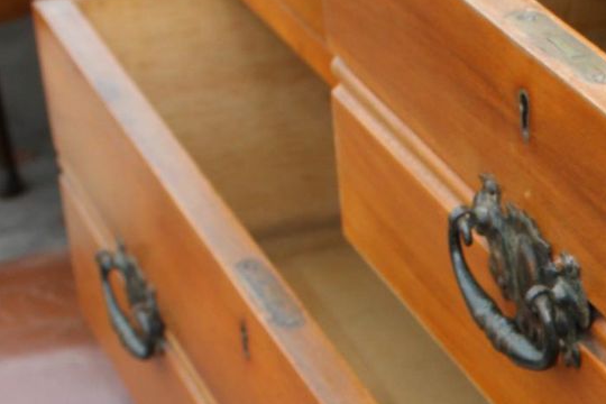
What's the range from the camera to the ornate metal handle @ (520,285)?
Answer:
1.142 m.
